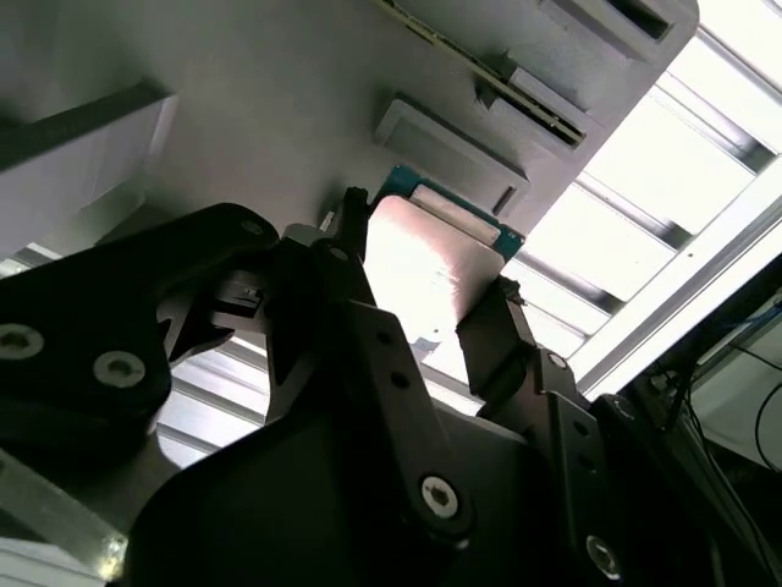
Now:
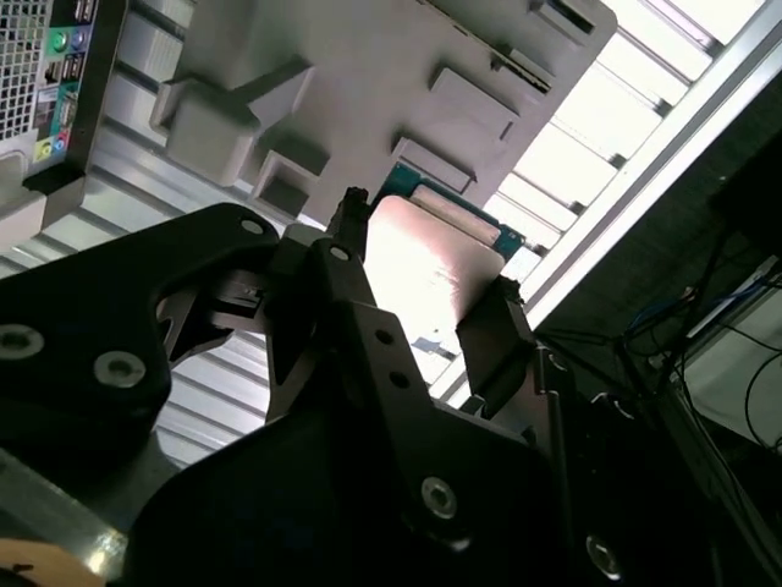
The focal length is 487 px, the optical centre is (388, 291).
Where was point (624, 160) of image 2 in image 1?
[688, 236]
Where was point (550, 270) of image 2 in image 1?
hidden
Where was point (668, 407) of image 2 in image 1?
[677, 442]
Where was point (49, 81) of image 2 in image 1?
out of view
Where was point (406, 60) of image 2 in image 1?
[330, 84]
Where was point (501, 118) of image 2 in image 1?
[494, 181]
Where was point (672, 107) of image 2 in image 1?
[773, 156]
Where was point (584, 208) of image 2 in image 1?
[621, 304]
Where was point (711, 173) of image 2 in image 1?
hidden
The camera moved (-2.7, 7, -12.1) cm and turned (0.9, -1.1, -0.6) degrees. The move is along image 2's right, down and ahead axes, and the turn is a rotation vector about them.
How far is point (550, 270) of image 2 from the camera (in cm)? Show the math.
In image 1: hidden, so can't triangulate
Depth ≈ 36.9 cm
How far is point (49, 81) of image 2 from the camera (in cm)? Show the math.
In image 1: out of view, so can't triangulate
Depth ≈ 27.3 cm
